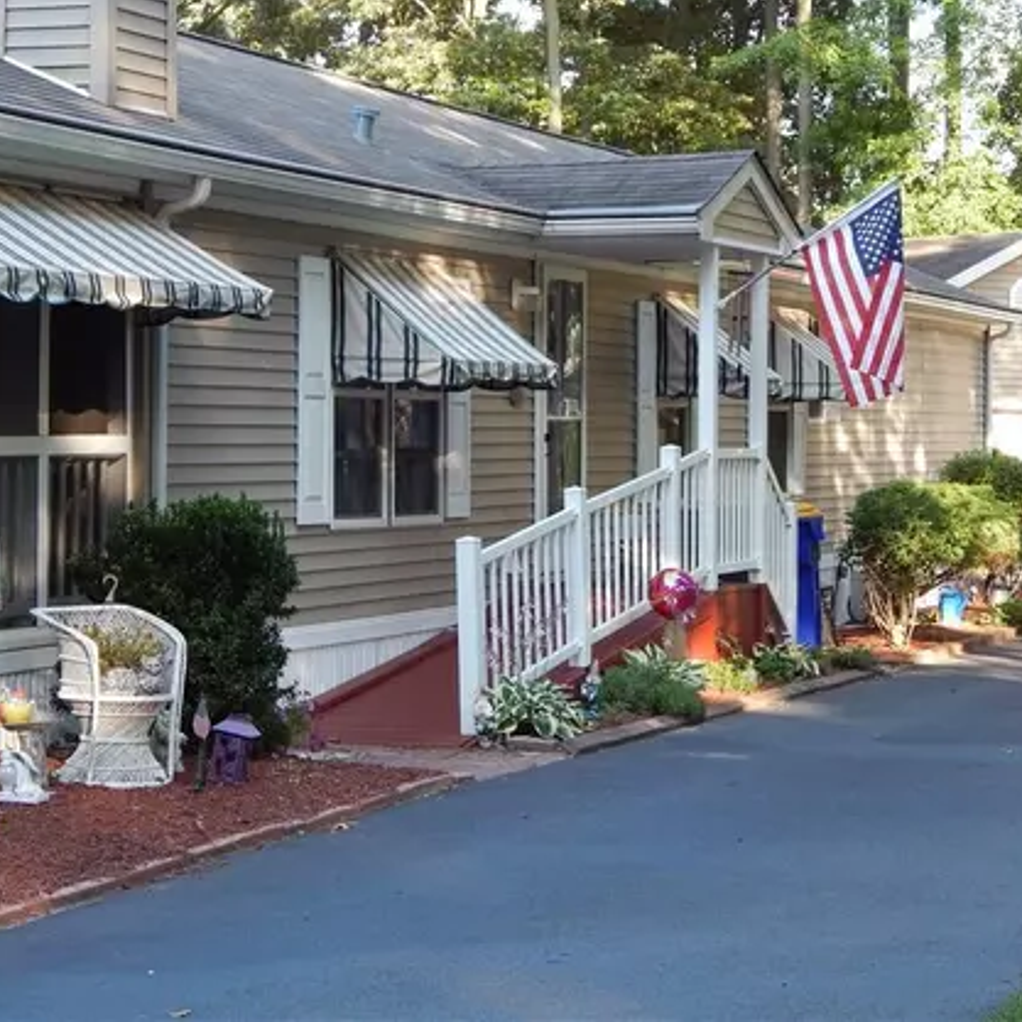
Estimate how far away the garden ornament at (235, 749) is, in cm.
943.8
